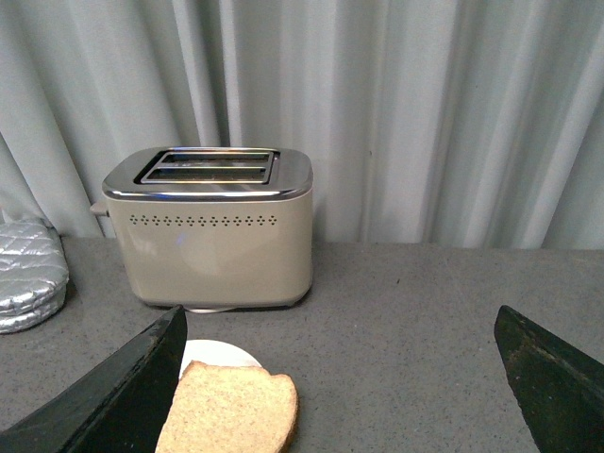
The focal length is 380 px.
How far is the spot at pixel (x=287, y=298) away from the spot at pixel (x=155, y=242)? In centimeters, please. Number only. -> 17.9
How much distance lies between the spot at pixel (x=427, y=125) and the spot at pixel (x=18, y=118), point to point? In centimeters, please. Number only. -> 60.6
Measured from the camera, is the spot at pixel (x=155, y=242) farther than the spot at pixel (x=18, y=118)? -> No.
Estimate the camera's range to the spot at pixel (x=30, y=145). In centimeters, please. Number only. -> 57.5
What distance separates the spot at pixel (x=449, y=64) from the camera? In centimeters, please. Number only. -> 50.6
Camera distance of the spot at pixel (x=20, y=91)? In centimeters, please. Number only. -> 53.7
